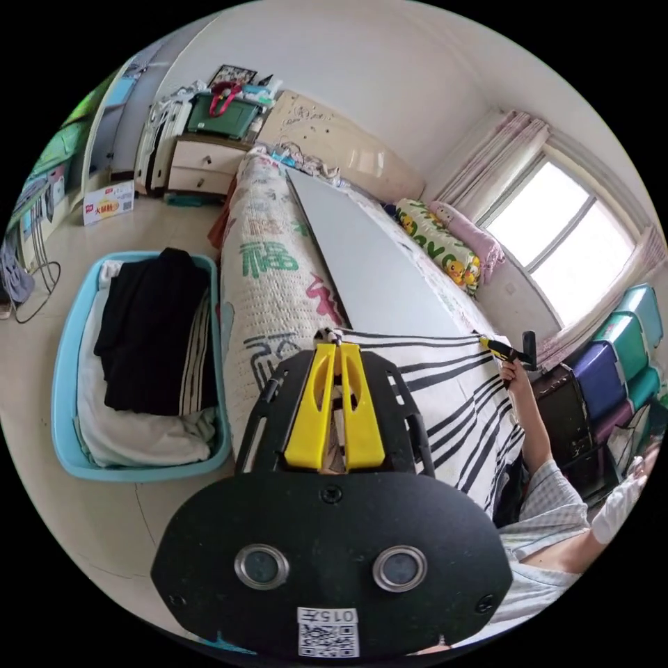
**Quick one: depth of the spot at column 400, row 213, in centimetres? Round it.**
around 222 cm

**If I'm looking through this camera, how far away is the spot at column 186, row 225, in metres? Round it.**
around 1.23 m

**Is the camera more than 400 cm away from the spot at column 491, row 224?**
no

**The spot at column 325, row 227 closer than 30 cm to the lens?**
no

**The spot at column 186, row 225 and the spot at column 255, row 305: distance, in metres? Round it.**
around 1.72 m

